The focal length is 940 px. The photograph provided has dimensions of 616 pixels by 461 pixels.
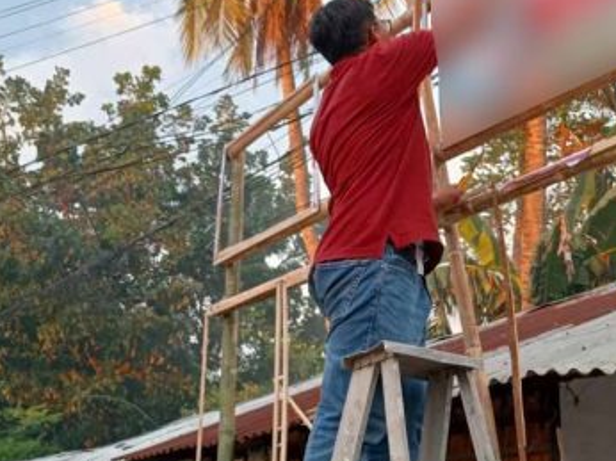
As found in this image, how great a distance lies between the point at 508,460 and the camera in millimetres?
4987

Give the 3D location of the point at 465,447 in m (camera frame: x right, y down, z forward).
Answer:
(0.88, 1.22, 5.28)

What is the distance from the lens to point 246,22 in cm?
1407

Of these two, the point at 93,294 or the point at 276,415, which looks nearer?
the point at 276,415

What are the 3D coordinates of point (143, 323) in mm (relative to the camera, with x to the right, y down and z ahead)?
(-3524, 1992, 21263)

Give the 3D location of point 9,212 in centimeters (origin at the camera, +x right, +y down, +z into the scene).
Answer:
(-603, -39, 2026)

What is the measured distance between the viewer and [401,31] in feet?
12.1

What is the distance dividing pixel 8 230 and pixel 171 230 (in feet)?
12.6

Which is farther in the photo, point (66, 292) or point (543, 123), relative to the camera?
point (66, 292)

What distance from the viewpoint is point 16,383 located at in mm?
21024

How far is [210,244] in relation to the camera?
24.9 m

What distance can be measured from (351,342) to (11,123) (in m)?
20.5

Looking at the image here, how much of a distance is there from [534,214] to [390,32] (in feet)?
27.7

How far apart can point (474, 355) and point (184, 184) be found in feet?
72.8

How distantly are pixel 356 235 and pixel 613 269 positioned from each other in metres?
9.35

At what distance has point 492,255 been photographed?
13121mm

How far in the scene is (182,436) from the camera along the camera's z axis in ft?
23.8

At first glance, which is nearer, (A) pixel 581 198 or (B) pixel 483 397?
(B) pixel 483 397

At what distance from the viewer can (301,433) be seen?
19.5ft

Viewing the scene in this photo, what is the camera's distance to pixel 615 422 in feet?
15.6

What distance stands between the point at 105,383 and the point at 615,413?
17.6 meters

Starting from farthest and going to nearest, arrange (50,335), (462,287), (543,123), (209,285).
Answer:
(209,285) > (50,335) > (543,123) > (462,287)

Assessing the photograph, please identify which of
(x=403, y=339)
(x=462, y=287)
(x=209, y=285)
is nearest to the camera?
(x=403, y=339)
